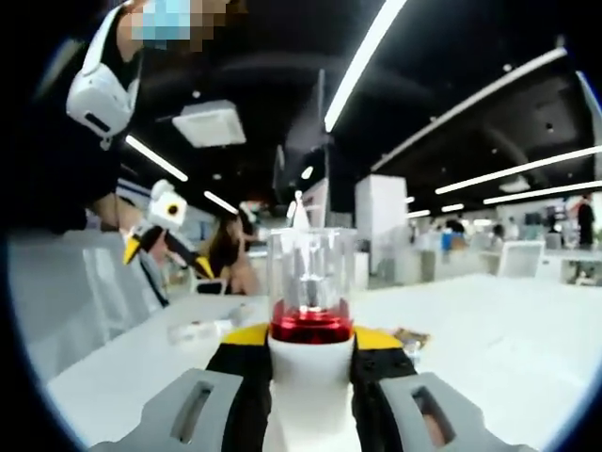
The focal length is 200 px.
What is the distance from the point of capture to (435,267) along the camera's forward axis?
2.478m

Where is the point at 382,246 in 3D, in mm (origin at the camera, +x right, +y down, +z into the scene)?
(1511, 230, 4196)

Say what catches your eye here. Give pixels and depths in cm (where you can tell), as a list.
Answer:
- white bottle (308, 377): 7.3 cm
- table (488, 330)

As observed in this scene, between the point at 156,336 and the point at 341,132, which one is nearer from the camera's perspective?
the point at 156,336

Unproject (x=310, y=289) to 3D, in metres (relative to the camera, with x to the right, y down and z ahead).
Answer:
(-0.001, 0.022, 0.078)

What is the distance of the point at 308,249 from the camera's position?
8.0cm

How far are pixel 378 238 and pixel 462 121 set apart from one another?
2983mm

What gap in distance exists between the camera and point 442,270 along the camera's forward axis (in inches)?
91.58

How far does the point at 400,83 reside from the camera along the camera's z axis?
1864mm

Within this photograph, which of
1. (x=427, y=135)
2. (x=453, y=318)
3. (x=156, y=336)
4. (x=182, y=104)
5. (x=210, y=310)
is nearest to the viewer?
(x=156, y=336)

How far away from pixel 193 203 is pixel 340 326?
5656 mm

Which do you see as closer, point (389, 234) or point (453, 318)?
point (453, 318)

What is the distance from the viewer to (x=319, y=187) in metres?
0.749

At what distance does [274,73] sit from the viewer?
1.787 meters

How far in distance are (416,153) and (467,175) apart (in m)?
1.633

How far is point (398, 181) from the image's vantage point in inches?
177.26

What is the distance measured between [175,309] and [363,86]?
9.632ft

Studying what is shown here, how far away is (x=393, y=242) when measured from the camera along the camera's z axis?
3872mm
